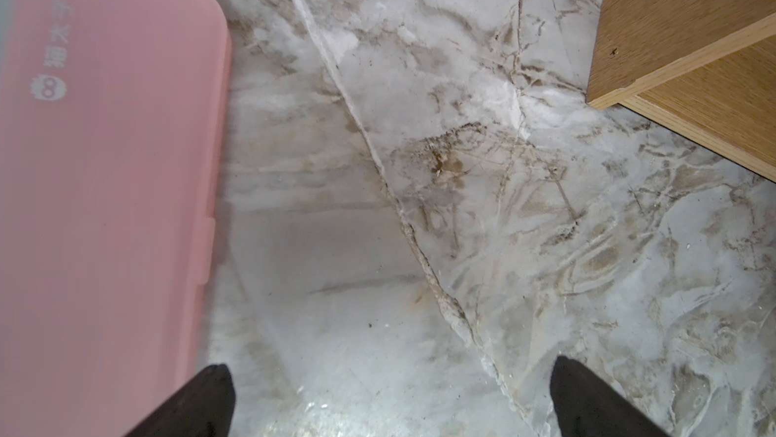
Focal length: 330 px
### How far does the TCP still need to travel forward to reach the level of the pink case seen at <71, 332>? Give it in centimeters. Digits only.
3.1

### sideways move needed to align with the pink case seen at <71, 332>? Give it in centimeters. Digits only. Positive means right.
-12.8

